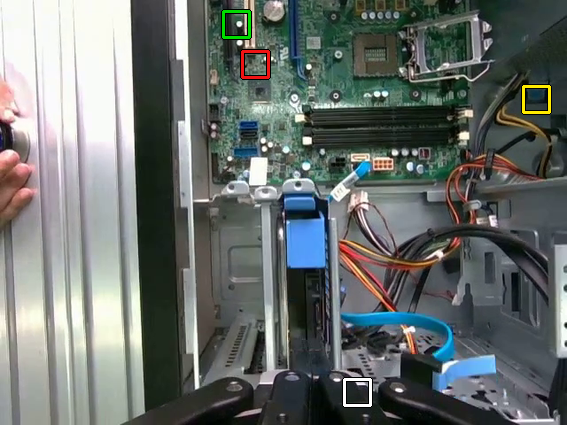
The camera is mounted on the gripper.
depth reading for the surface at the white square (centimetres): 10.2
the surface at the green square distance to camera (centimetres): 32.2
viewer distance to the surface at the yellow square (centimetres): 33.4
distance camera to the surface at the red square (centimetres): 32.7
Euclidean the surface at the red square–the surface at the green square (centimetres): 4.0
